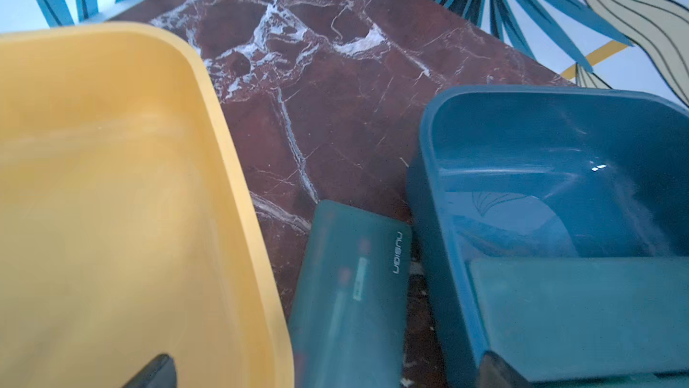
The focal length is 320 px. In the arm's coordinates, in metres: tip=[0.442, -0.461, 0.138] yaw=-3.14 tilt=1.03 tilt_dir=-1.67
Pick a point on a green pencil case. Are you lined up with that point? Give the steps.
Green pencil case: pixel (343, 321)
Going straight down, the gripper lands at: (296, 378)
Offset right in the image: about 0.026 m
Offset up in the image: about 0.027 m
Image right, in the arm's axes = (cos(yaw), sin(yaw)) = (cos(-3.14), sin(-3.14)) = (-1.000, -0.002)
Image up, in the arm's axes = (-sin(yaw), cos(yaw)) = (0.002, -1.000)
Move = offset right * image right + offset up * image up = 0.026 * (-1.000, -0.002) + 0.027 * (0.002, -1.000) = (-0.026, -0.027) m
Target = tip + move = (0.442, -0.461) + (-0.026, -0.027) = (0.416, -0.488) m
Length of the move = sqrt((-0.026)^2 + (-0.027)^2) = 0.037 m
Lined up (within 0.02 m)? 0.037 >= 0.02, so no
